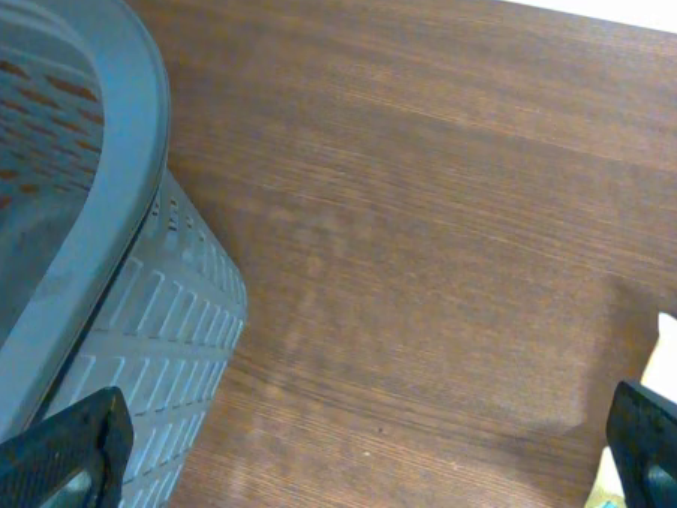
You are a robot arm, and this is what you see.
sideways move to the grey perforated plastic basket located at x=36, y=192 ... Left 11.2 in
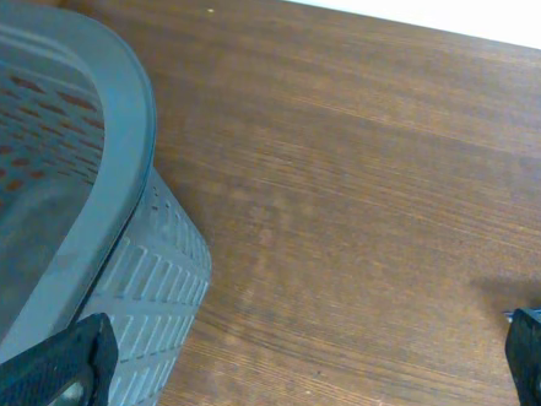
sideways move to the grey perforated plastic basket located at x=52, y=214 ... Left 10.8 in
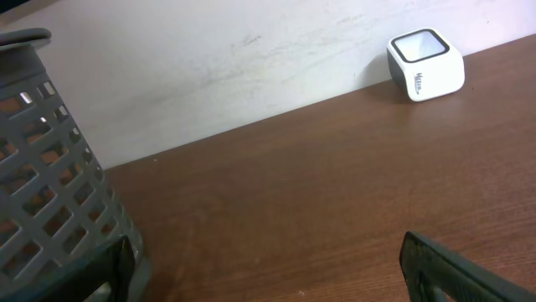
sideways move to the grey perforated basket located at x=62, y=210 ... Left 7.3 in
